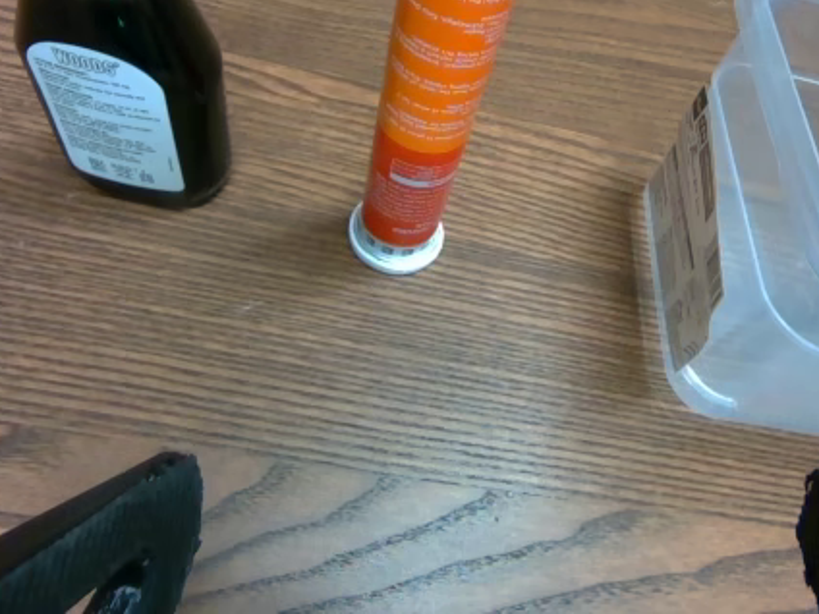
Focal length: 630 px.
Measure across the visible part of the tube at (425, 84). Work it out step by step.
Actual size: about 2.6 cm
Opposite edges: (384, 72), (478, 101)
Size in pixels = sqrt((478 - 384)^2 + (101 - 72)^2) = 98 px
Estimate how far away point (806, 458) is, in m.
0.23
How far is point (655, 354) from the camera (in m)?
0.24
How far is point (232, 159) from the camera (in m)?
0.23
